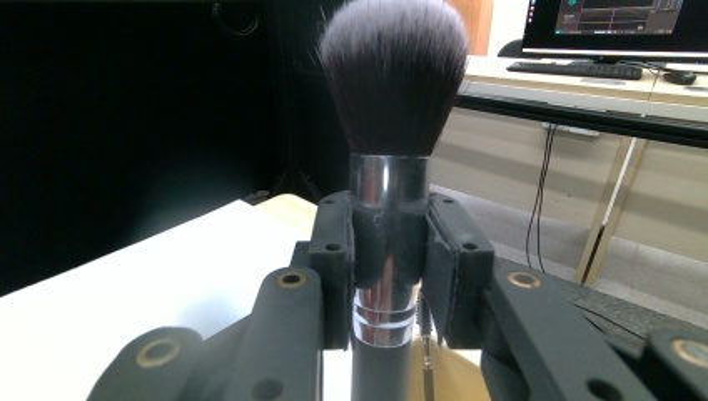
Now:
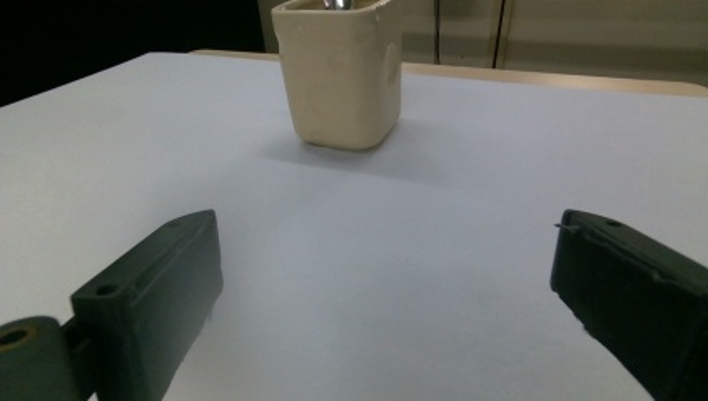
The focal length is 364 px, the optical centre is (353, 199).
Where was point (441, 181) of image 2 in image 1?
out of view
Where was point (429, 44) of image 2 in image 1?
[534, 175]
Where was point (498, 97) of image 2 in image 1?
out of view
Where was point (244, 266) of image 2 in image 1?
out of view
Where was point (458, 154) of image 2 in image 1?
out of view
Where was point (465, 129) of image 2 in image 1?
out of view
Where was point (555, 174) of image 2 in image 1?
out of view
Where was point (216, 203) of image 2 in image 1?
out of view
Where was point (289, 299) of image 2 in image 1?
out of view
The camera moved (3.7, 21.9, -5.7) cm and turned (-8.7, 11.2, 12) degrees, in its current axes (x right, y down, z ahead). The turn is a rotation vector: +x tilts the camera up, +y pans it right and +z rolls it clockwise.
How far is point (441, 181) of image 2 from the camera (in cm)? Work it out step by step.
In image 1: out of view, so can't triangulate
Depth by eye ≈ 26.2 cm
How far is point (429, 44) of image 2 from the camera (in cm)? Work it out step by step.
In image 1: (534, 175)
Lens distortion: small
Corrected for the turn = (534, 175) rotated by (8.7, -11.2, -12) degrees = (442, 94)
Disparity in y = 94 - 44 = 50 px
Pixels from centre = 94 - 199 = -105 px
Depth = (focal length · move down - pixels from centre · move ahead) / disparity = (364 · 21.9 - (-105) · (-5.7)) / 50 = (7971.6 - 598.5) / 50 = 7373.1 / 50 = 147.5 cm
